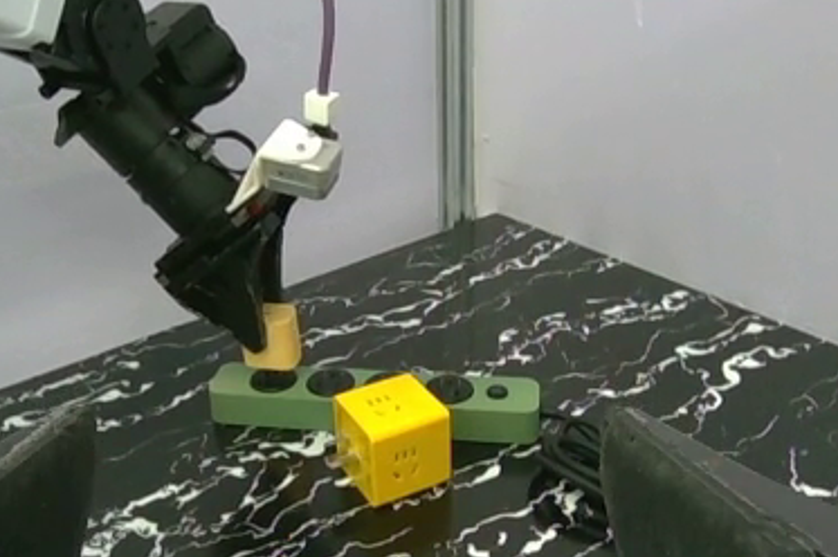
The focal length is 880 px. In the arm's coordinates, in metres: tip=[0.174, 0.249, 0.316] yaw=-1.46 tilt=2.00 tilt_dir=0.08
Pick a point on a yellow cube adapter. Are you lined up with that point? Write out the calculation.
Yellow cube adapter: pixel (394, 425)
Spot straight below the gripper: below the image
Offset right in the image ~ 0.009 m
Offset up in the image ~ 0.356 m
Image right, in the arm's axes = (cos(yaw), sin(yaw)) = (cos(-1.46), sin(-1.46)) = (0.111, -0.994)
Image up, in the arm's axes = (-sin(yaw), cos(yaw)) = (0.994, 0.111)
Move = offset right * image right + offset up * image up = 0.009 * (0.111, -0.994) + 0.356 * (0.994, 0.111) = (0.355, 0.031) m
Target = tip + move = (0.174, 0.249) + (0.355, 0.031) = (0.529, 0.280) m
Length of the move = sqrt(0.355**2 + 0.031**2) = 0.356 m
Lined up (within 0.02 m)? 0.356 >= 0.02, so no
